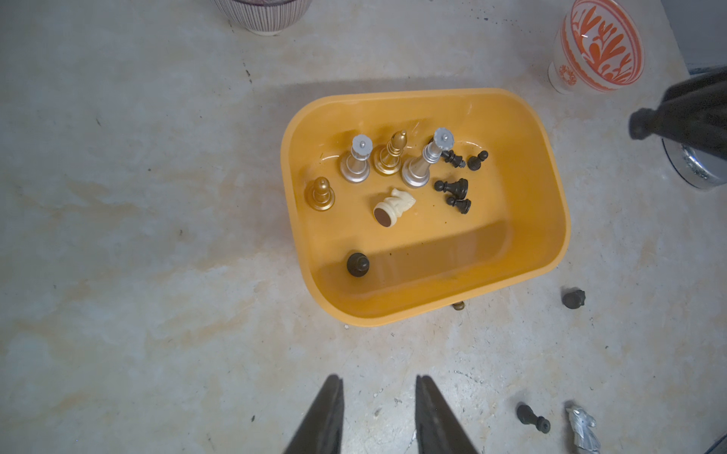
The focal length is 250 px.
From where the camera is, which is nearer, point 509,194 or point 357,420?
point 357,420

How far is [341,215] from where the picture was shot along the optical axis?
0.243m

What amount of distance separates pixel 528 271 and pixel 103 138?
367 millimetres

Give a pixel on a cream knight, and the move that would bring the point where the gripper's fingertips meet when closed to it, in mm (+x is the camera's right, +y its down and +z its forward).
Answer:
[395, 205], offset (25, -79, 148)

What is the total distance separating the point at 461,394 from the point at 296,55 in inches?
14.12

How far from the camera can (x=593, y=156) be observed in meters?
0.346

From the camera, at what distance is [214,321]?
0.207 m

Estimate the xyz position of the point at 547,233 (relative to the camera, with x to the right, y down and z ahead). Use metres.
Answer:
(0.169, -0.003, 0.243)

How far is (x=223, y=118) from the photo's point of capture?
0.232 metres

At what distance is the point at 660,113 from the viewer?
0.429 ft

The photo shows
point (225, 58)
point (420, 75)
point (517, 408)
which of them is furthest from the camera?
point (420, 75)

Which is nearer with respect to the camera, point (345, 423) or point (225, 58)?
point (345, 423)

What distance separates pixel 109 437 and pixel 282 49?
0.334 metres

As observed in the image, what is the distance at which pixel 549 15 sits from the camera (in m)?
0.366

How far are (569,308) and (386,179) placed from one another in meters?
0.249

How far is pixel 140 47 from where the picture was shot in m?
0.223

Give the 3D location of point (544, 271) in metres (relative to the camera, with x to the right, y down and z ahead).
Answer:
(0.148, 0.027, 0.216)

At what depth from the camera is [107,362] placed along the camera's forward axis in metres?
0.186
